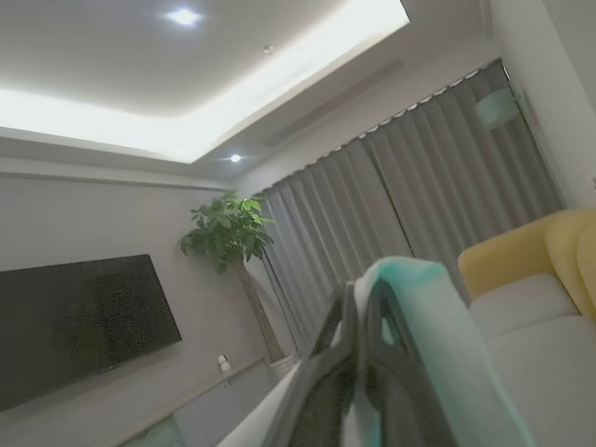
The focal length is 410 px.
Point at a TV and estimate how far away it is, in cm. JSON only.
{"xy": [67, 323], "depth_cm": 243.7}
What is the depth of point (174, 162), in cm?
362.0
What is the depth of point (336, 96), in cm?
379.0
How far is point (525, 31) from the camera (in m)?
2.258
